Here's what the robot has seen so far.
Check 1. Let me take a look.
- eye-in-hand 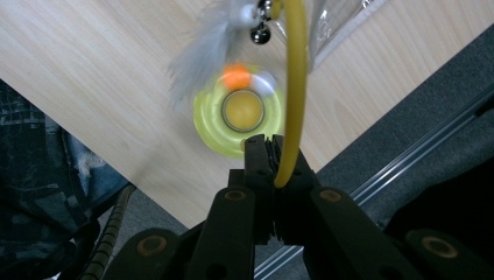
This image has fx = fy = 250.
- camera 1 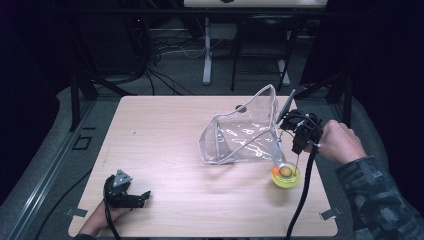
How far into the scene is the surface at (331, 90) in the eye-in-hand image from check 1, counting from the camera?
around 31.2 centimetres
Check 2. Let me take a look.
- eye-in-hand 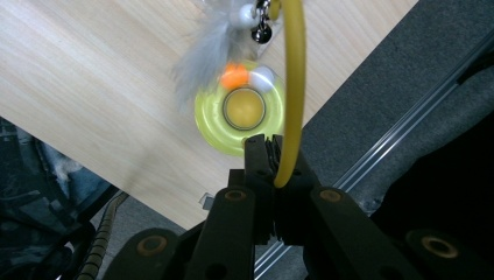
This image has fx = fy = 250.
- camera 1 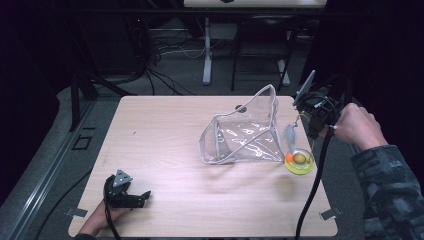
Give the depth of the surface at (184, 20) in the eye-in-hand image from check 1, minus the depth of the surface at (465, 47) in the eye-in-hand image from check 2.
-76.7 centimetres
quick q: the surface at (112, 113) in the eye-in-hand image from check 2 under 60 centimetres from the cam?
yes
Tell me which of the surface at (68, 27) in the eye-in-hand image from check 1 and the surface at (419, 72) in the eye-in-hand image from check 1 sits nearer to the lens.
the surface at (68, 27) in the eye-in-hand image from check 1
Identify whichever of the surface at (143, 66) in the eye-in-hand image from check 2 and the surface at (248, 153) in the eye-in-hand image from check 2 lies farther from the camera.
the surface at (143, 66) in the eye-in-hand image from check 2
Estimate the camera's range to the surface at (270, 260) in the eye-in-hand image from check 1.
around 116.8 centimetres
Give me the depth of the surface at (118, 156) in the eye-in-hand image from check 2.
around 33.2 centimetres
